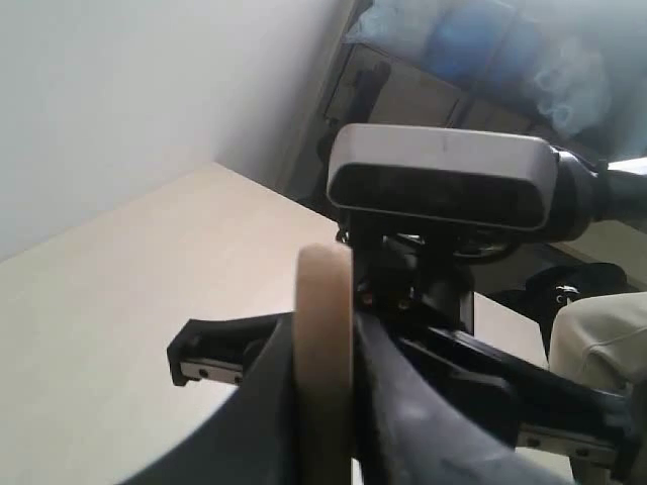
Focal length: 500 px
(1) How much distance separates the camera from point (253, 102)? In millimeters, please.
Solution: Somewhere near 987 millimeters.
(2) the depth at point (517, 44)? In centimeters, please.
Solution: Somewhere near 308.1 centimeters.
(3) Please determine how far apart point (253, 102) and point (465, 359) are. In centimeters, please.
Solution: I'd say 87.1 centimeters.
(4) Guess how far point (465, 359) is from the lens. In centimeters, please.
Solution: Approximately 18.7 centimeters.
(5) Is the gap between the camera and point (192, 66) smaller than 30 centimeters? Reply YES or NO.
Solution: NO
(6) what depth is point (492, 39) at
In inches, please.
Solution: Point (492, 39) sits about 123.0 inches away.
